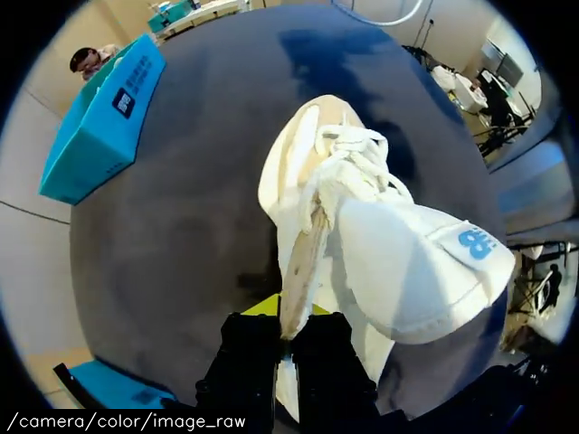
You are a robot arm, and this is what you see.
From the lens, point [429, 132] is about twenty-two centimetres away.
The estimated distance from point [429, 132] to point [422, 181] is ten centimetres.
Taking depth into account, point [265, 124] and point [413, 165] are twenty-one centimetres apart.
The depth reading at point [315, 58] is twenty-six centimetres.
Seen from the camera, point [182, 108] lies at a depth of twenty-six centimetres.
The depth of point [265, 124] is twenty-four centimetres.
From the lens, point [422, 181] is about twenty-one centimetres away.
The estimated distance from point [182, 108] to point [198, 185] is eighteen centimetres.
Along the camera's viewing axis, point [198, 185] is twenty-three centimetres out.
